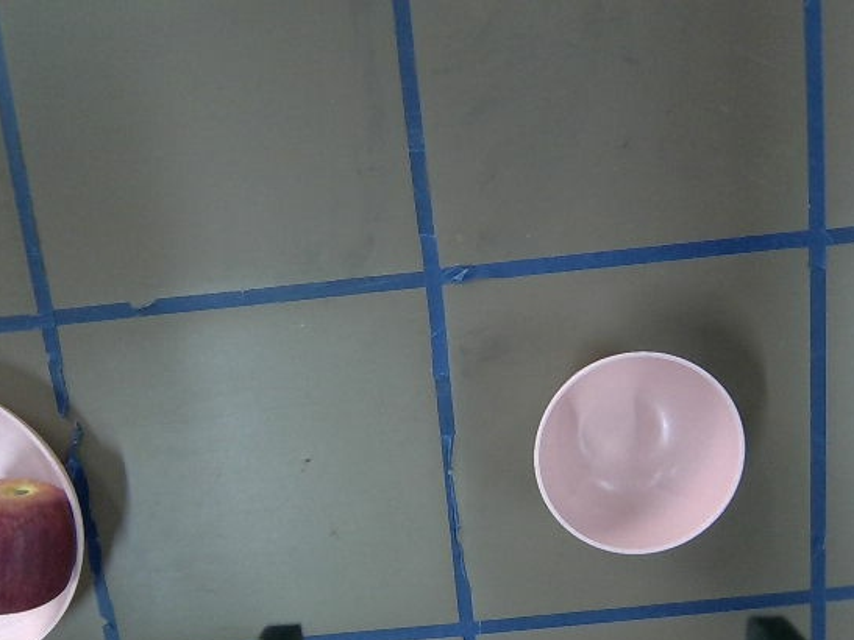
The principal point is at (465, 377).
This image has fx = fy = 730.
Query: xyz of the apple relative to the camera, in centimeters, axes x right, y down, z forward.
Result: -25.3, 9.4, 41.0
